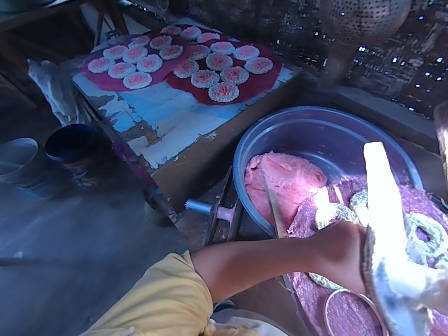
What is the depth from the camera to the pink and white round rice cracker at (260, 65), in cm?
61.2
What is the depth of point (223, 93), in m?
0.55
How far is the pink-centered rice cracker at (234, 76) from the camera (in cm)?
59.2
